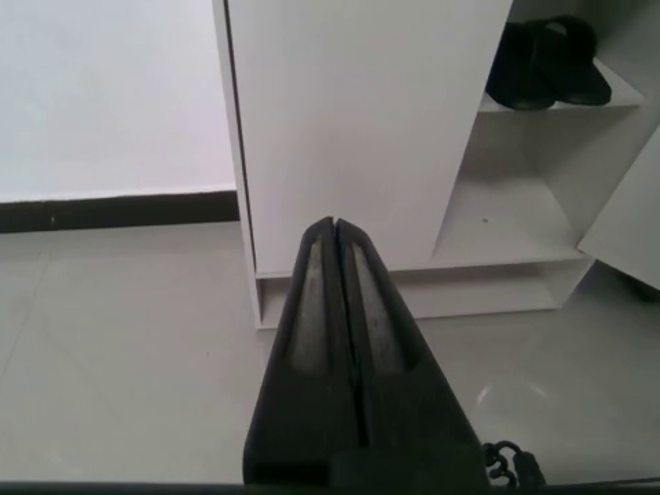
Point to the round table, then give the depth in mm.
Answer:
No round table visible
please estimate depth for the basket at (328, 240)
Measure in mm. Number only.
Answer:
No basket visible
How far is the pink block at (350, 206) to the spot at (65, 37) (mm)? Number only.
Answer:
Not in this picture
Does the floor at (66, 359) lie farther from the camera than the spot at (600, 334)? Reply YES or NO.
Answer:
NO
